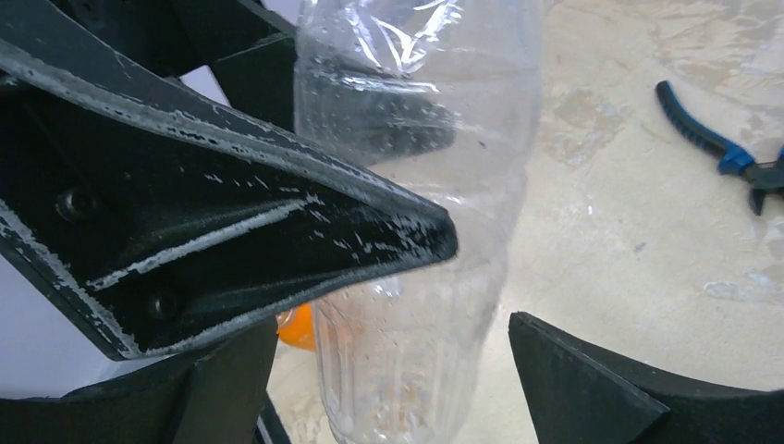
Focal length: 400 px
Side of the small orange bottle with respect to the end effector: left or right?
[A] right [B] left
B
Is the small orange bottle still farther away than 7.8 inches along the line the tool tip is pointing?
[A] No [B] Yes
A
